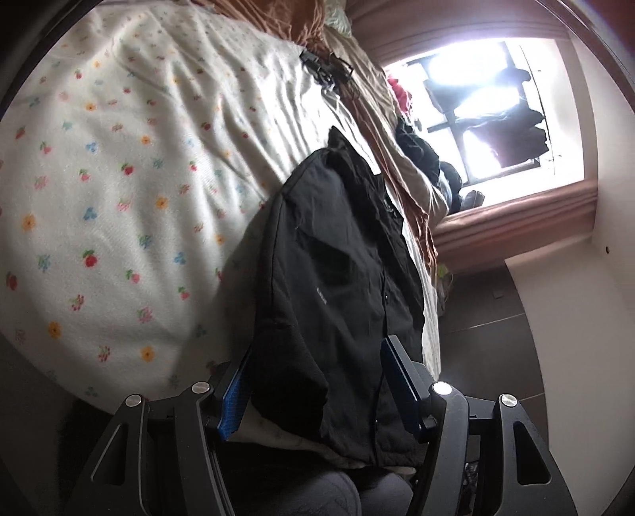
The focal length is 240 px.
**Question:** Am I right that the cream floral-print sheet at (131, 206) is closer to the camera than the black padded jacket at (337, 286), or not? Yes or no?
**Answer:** Yes

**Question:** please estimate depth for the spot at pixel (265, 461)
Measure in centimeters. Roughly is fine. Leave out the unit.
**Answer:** 13

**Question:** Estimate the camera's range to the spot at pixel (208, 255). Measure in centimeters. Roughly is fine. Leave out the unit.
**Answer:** 13

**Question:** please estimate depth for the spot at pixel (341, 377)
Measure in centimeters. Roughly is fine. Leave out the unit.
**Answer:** 20

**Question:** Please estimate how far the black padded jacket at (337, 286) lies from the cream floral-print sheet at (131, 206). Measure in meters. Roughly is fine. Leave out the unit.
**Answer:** 0.18

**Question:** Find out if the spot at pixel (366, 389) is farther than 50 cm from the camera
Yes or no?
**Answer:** No

